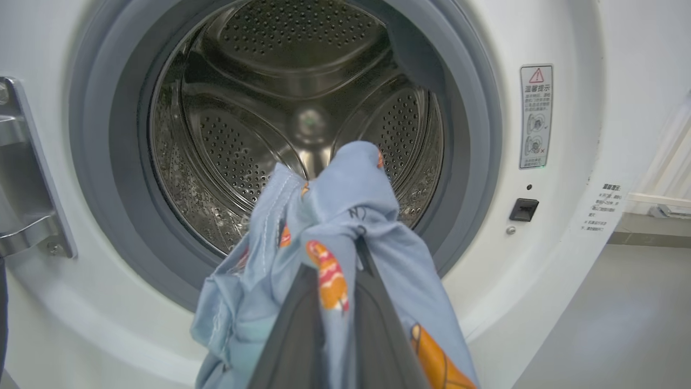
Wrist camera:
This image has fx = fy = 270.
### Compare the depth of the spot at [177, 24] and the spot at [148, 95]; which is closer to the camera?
The spot at [177, 24] is in front.

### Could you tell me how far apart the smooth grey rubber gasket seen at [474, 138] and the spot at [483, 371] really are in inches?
It's about 11.5 in.

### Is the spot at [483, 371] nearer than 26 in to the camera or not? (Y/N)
Y.

